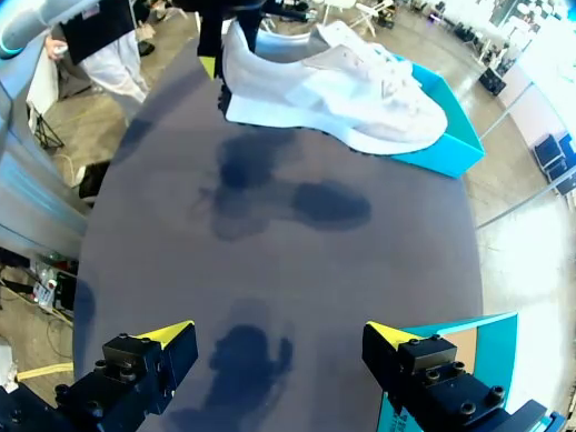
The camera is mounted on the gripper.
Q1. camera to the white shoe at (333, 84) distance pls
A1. Around 20.3cm.

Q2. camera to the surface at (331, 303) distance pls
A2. Around 39.2cm.

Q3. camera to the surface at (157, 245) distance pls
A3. Around 38.6cm.

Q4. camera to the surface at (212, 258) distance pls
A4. Around 39.4cm.

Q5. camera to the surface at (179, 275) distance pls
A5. Around 37.2cm.

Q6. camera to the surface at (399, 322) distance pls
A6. Around 39.3cm.

